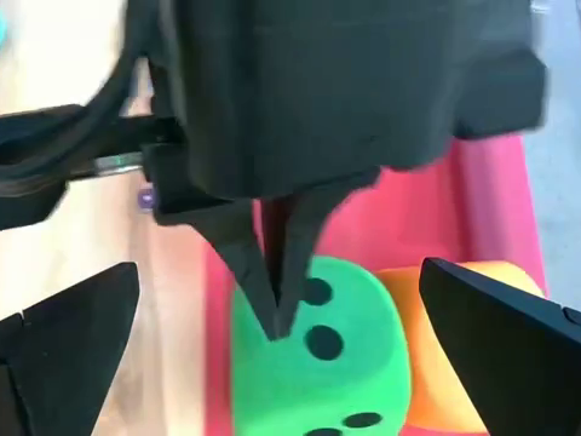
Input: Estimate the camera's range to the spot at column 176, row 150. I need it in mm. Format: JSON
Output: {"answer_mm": 107}
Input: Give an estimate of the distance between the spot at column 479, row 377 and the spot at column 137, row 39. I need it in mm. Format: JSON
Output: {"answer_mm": 117}
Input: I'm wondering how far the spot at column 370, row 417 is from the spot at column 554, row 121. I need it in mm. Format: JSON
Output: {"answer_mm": 1452}
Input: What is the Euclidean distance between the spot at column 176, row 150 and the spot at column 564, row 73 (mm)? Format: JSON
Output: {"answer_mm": 1629}
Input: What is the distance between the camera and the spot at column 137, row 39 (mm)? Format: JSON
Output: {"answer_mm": 102}
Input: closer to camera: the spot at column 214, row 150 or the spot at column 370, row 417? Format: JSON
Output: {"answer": "spot at column 214, row 150"}
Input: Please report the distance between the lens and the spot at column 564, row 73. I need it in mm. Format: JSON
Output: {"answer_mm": 1370}
